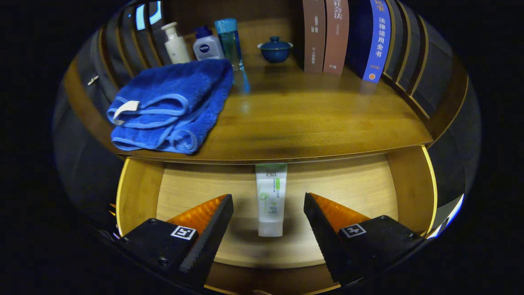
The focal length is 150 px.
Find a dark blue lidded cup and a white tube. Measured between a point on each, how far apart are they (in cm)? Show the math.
Dark blue lidded cup: pixel (275, 49), depth ≈ 23.4 cm
White tube: pixel (271, 197), depth ≈ 21.7 cm
Gap across the image ≈ 30.1 cm
Depth gap = 23.4 − 21.7 = 1.7 cm
Distance = √(gap across the image² + depth gap²) = √(30.1² + 1.7²) = 30.1 cm
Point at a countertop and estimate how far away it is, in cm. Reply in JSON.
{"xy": [301, 118], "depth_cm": 17.0}
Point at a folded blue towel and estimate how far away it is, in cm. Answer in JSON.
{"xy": [170, 105], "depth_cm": 13.5}
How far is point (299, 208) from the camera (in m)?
0.209
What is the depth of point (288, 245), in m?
0.171
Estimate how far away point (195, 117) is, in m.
0.152
